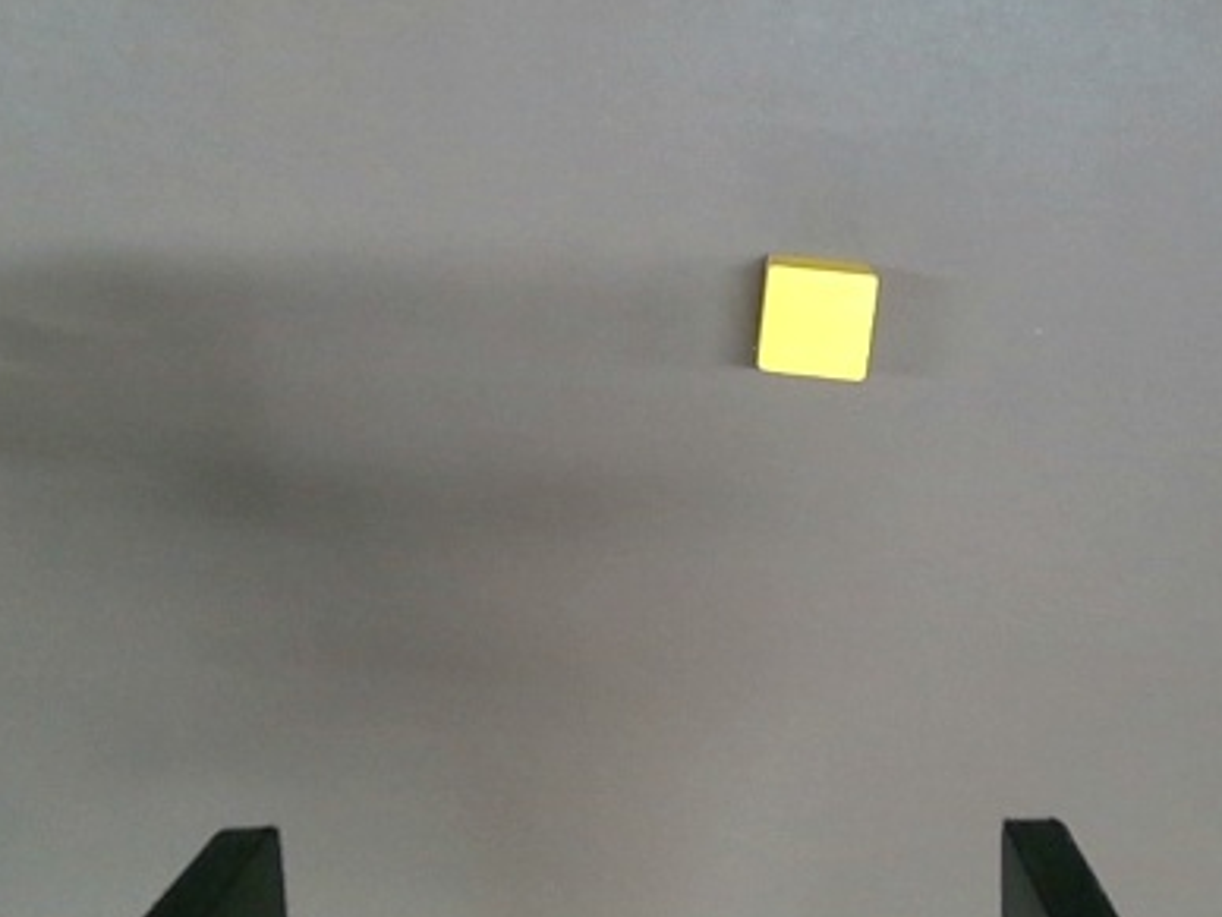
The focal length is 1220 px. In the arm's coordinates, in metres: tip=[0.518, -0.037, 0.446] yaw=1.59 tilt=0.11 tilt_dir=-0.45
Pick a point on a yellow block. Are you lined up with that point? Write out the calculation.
Yellow block: at (820, 310)
Going straight down, the gripper lands at: (739, 330)
Gap right in the picture: about 0.038 m
Gap up in the picture: about 0.017 m
Picture right, in the arm's axes = (cos(yaw), sin(yaw)) = (cos(1.59), sin(1.59)) = (-0.019, 1.000)
Picture up, in the arm's axes = (-sin(yaw), cos(yaw)) = (-1.000, -0.019)
Move = gap right * picture right + gap up * picture up = 0.038 * (-0.019, 1.000) + 0.017 * (-1.000, -0.019) = (-0.018, 0.038) m
Target = tip + move = (0.518, -0.037) + (-0.018, 0.038) = (0.500, 0.001) m
Length of the move = sqrt((-0.018)^2 + 0.038^2) = 0.042 m
Lined up (within 0.02 m)? 0.042 >= 0.02, so no
